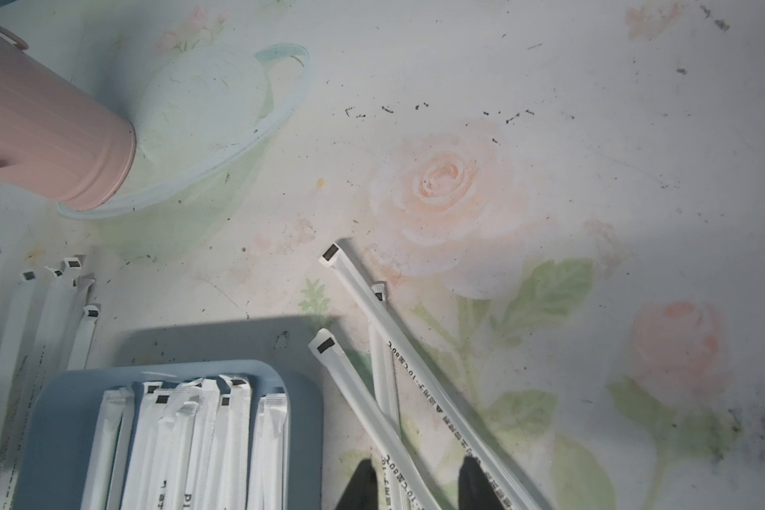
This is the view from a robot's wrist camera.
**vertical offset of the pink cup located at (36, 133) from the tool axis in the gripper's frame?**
8.1cm up.

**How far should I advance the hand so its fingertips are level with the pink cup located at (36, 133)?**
19.3cm.

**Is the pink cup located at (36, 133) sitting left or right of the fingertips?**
Left.

